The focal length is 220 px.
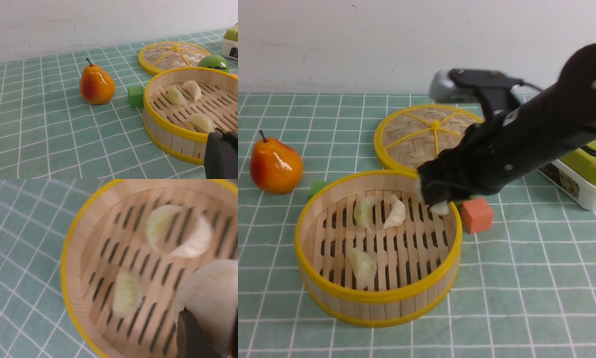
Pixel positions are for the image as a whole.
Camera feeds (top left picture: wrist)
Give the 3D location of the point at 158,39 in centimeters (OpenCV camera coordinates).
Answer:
(14.6, -18.2, 81.4)

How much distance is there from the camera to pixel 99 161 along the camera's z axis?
1.249 feet

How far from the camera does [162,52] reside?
65.0 cm

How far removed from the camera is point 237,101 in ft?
1.45

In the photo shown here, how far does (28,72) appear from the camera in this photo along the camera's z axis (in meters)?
0.65

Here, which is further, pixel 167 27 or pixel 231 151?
pixel 167 27

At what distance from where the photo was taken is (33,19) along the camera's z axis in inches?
26.34

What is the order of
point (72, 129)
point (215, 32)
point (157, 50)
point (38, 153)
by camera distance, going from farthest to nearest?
point (215, 32) > point (157, 50) > point (72, 129) > point (38, 153)

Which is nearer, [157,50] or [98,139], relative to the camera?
[98,139]

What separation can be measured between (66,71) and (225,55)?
1.558ft

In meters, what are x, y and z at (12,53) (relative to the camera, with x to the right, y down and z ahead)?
(-0.320, -0.108, 0.705)

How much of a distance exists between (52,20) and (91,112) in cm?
34.8

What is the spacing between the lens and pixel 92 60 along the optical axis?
2.308 feet

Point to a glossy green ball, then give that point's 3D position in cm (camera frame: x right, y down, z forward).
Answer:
[213, 64], at (22.2, -5.9, 51.4)

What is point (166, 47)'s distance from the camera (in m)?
0.67

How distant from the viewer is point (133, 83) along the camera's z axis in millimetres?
579

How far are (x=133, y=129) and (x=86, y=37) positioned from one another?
41.5cm

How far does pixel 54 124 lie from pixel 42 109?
2.51 inches
